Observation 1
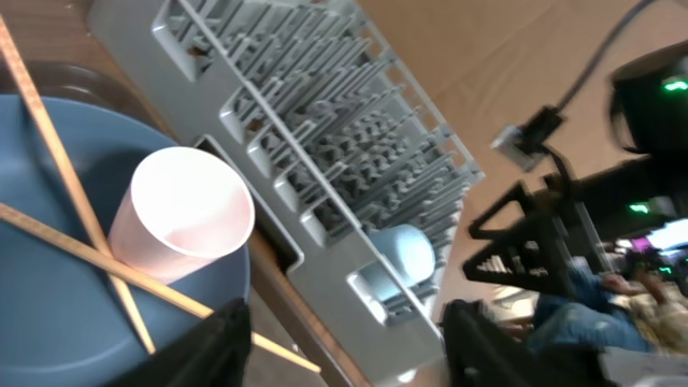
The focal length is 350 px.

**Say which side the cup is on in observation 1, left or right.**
Left.

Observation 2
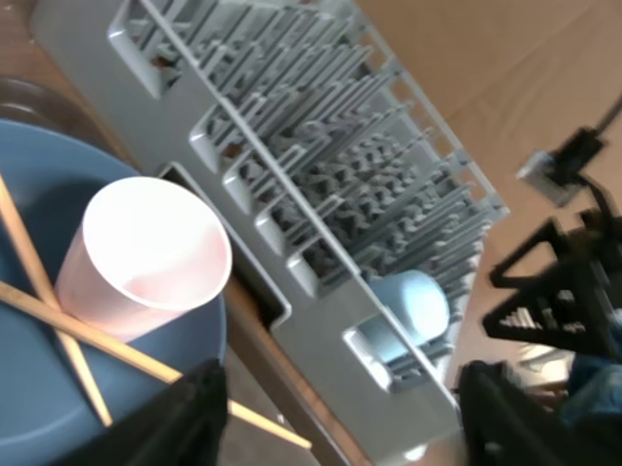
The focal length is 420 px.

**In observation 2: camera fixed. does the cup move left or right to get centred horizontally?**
Right.

